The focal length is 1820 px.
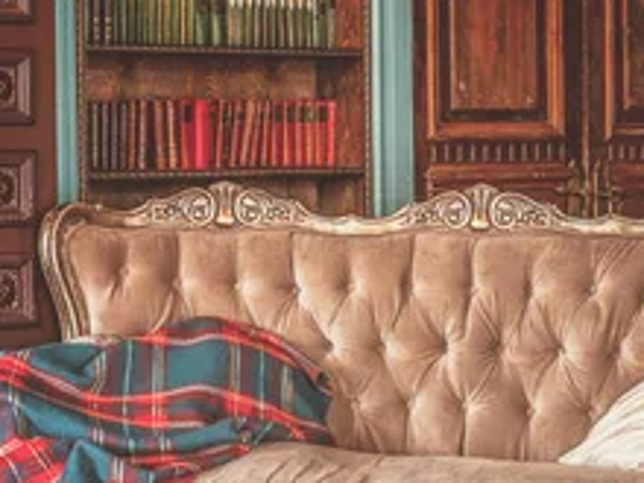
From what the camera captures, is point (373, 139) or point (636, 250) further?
point (373, 139)

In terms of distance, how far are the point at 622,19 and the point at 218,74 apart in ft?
4.69

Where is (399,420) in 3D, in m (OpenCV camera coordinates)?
(0.20, 0.45, 4.57)

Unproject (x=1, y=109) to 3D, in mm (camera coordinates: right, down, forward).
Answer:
(-852, -352, 4895)

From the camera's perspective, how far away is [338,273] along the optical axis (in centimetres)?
467

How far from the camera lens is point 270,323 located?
183 inches

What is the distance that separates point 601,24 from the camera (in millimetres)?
6129

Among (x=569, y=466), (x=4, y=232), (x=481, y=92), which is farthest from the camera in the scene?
(x=481, y=92)

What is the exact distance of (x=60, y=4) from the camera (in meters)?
5.16

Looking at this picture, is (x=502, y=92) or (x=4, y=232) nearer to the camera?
(x=4, y=232)

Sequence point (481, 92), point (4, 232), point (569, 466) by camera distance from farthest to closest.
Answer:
point (481, 92)
point (4, 232)
point (569, 466)

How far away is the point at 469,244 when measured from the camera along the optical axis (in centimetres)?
466

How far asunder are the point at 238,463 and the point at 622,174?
8.13 feet

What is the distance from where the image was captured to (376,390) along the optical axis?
15.0 feet

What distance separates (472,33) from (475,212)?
135 cm

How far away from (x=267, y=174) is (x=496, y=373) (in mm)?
1260

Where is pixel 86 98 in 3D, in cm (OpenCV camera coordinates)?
(-68, -42, 533)

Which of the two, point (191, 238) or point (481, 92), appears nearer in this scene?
point (191, 238)

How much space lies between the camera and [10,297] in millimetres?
4900

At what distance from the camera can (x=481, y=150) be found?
5.91m

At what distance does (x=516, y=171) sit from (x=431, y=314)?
4.81 ft

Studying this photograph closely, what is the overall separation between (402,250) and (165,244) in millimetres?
615

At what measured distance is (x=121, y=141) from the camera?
5.34 metres
